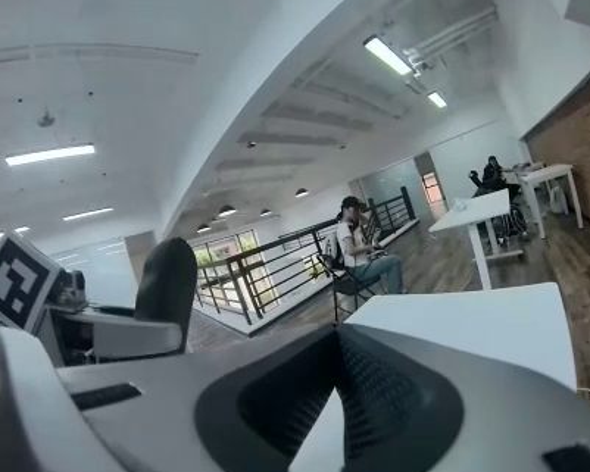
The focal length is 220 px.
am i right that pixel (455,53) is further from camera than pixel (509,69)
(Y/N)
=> Y
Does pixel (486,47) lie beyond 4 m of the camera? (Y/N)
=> N
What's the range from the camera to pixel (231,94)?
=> Approximately 1.53 m
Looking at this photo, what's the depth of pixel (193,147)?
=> Approximately 2.39 m
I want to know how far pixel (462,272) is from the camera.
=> Approximately 1.86 m
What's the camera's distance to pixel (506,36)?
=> Approximately 1.01 m
